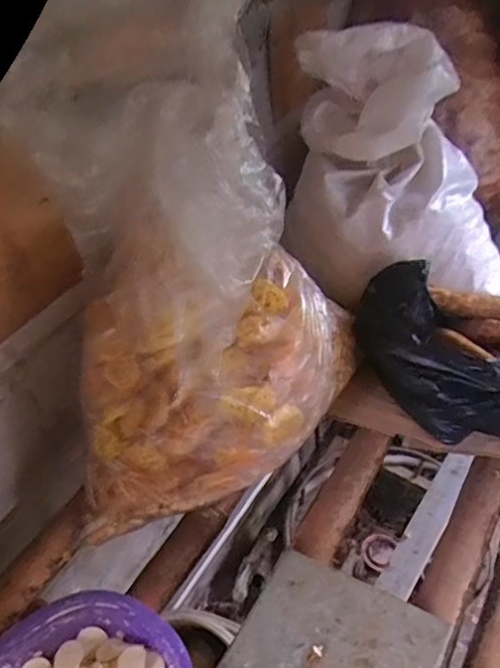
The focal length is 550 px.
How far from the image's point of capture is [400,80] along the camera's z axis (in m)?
0.857

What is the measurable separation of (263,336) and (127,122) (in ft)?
0.855

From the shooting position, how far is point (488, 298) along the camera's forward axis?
858mm

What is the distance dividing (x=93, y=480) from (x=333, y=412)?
35.6cm

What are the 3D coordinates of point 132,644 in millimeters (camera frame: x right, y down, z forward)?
(-130, 342, 585)

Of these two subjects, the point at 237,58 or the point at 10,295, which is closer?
the point at 237,58

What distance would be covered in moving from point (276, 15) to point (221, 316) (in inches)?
25.41

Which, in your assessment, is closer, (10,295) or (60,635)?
(60,635)

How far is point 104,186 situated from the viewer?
60.4 centimetres

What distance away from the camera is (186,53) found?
0.553 meters

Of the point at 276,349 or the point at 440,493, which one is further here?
the point at 440,493

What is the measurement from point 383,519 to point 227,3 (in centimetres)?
156.2

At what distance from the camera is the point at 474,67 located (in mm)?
1153

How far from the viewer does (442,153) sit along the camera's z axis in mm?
883

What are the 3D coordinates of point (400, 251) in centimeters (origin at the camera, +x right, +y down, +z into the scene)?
(22.6, -12.2, 83.8)

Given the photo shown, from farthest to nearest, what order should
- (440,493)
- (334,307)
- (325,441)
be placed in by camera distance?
(325,441)
(440,493)
(334,307)

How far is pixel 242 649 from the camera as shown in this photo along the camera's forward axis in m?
0.575

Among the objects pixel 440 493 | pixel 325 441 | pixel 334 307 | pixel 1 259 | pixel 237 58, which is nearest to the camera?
pixel 237 58

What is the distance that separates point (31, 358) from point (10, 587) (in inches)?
11.81

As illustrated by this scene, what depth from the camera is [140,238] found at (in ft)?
2.074

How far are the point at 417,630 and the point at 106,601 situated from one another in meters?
0.335

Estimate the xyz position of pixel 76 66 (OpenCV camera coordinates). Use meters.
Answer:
(-0.180, -0.276, 0.613)

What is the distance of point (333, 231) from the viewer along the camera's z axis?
2.792 ft
